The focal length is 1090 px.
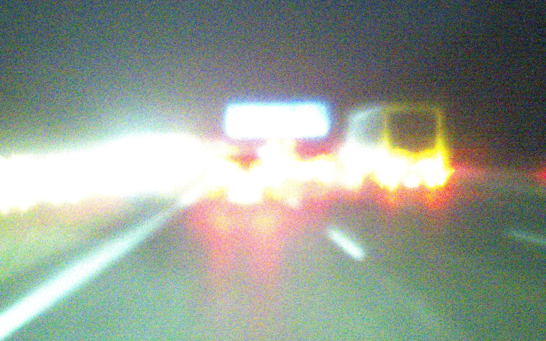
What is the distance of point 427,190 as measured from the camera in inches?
1883

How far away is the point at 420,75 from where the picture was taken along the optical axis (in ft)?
156

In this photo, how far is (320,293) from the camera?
12.0 m

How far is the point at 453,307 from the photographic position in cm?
1119

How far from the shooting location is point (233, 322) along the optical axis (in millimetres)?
9943

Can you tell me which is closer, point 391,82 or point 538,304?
point 538,304

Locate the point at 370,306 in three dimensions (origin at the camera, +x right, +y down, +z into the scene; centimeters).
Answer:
(102, 142, 1147)

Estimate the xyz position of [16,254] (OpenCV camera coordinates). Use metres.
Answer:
(-3.35, 1.10, 14.28)

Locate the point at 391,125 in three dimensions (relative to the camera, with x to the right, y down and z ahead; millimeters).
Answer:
(5169, -1939, 47684)

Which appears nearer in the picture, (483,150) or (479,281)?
(479,281)

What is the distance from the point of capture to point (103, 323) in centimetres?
1011

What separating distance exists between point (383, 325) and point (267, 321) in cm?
106

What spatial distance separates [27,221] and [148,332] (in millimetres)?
6456

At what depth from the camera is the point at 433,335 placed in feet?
31.2

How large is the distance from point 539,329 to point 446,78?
38604mm

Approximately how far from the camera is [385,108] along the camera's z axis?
47683mm

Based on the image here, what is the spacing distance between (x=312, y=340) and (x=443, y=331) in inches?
52.6

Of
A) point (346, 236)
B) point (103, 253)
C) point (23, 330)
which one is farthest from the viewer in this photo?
point (346, 236)

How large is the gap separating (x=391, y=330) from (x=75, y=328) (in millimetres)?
2830

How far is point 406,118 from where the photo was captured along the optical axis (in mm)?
47676

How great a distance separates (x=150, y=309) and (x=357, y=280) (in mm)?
3578

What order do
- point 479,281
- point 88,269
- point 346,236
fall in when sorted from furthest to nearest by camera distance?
point 346,236 > point 88,269 > point 479,281

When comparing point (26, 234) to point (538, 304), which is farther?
point (26, 234)
